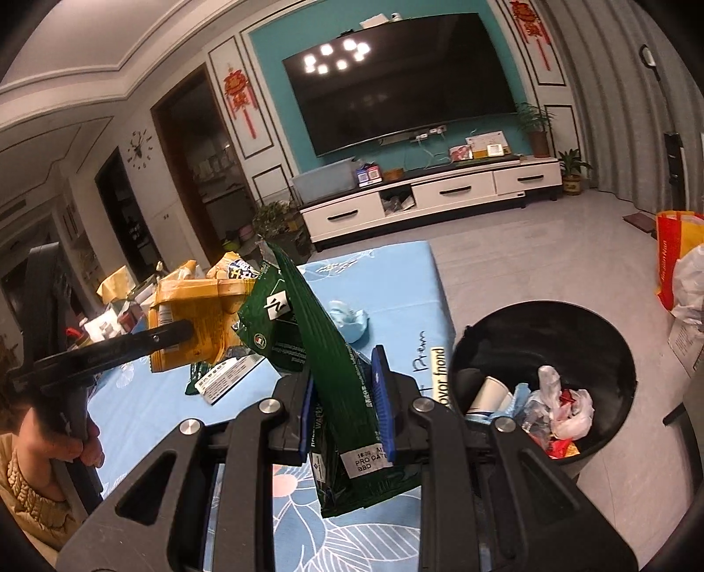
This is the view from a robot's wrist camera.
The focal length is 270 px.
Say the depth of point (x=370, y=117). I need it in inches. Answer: 70.2 inches
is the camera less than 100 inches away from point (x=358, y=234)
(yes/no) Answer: yes
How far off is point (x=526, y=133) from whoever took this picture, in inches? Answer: 62.7 inches
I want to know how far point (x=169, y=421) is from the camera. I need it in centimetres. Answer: 32.0 centimetres
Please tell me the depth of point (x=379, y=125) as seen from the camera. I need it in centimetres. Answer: 180.4 centimetres
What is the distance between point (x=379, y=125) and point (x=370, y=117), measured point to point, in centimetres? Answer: 9.3 centimetres
